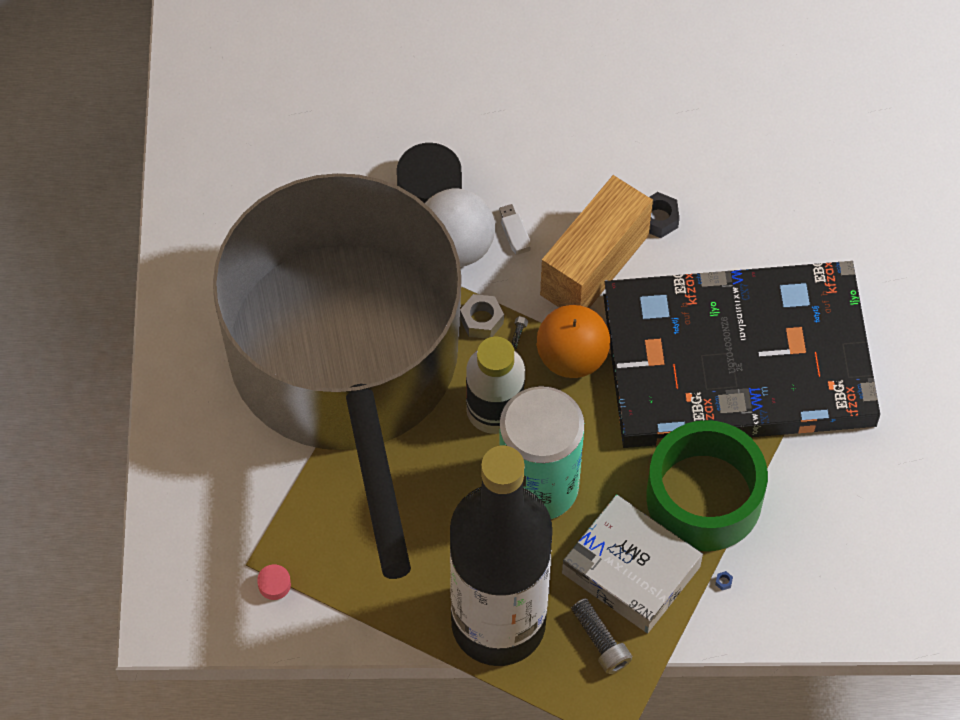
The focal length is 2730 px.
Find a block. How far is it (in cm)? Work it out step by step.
Location: (596, 245)
Edges: (551, 301), (640, 192)
Size in the image = sqrt((640 - 551)**2 + (301 - 192)**2) = 141 px
Real size ~ 11.9 cm
Distance = focal length * real size / size in the image = 2730 * 11.9 / 141 = 230.4 cm
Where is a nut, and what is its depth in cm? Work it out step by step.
Location: (477, 306)
Edges: (460, 314), (503, 318)
Size in the image = sqrt((503 - 460)**2 + (318 - 314)**2) = 43 px
Real size ~ 3.7 cm
Distance = focal length * real size / size in the image = 2730 * 3.7 / 43 = 234.9 cm
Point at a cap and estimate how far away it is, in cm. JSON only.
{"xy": [274, 582], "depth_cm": 218.5}
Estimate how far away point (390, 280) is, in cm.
231.7
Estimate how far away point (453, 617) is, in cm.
214.0
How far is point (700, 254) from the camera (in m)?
2.337
